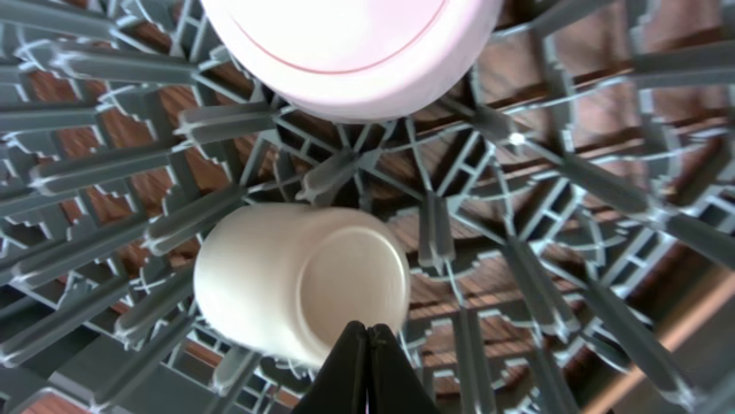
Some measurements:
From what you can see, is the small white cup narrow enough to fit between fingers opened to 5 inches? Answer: yes
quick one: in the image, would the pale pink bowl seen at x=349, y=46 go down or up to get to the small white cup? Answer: down
